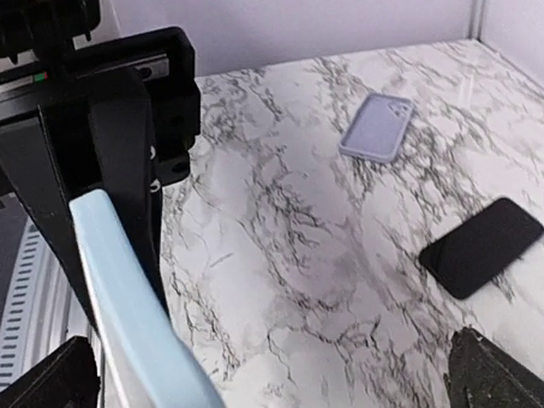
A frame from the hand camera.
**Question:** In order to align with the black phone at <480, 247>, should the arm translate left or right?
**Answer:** Right.

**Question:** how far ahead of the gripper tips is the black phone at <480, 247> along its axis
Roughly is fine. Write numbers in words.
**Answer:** Two hundred thirty-eight millimetres.

